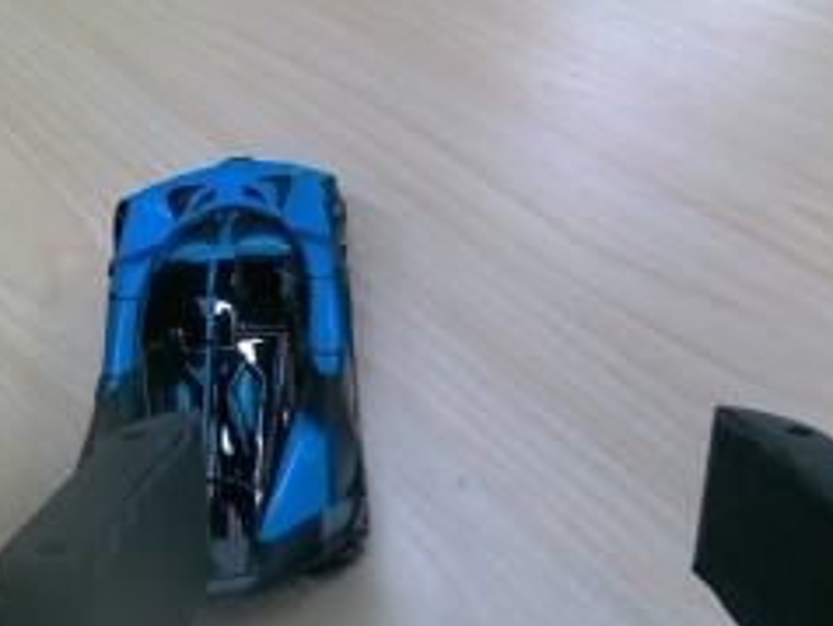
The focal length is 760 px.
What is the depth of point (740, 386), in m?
0.204
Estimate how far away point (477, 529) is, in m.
0.187
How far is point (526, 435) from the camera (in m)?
0.201
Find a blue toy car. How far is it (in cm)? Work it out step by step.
Pixel: (232, 288)
Endpoints: (101, 386), (352, 367)
Apparent size = sqrt((352 - 101)**2 + (386 - 367)**2) = 252 px
Real size ~ 6.2 cm
Distance from the camera = focal length * real size / apparent size = 760 * 6.2 / 252 = 18.7 cm
